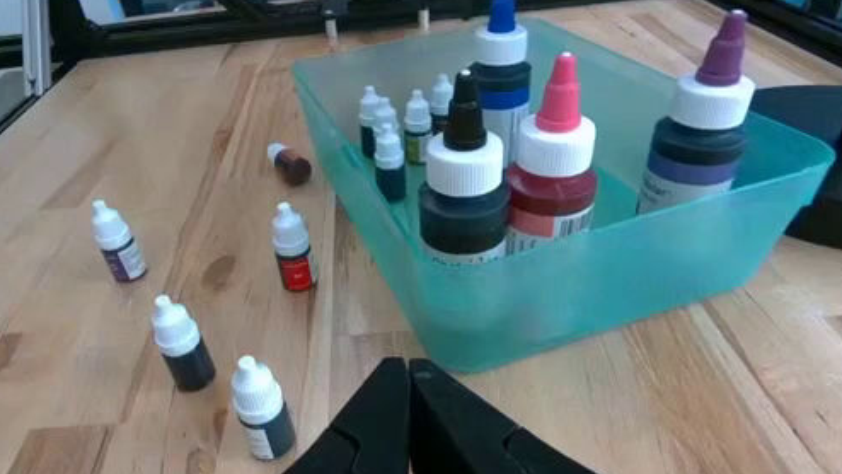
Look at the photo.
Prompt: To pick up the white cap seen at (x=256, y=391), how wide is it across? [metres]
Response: About 0.016 m.

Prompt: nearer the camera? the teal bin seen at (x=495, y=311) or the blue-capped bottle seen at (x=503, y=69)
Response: The teal bin.

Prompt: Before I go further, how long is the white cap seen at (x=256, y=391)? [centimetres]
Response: About 2.4 cm.

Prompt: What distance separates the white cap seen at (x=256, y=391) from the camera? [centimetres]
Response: About 19.8 cm.

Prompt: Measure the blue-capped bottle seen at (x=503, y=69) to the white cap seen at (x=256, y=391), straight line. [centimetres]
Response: About 20.7 cm.

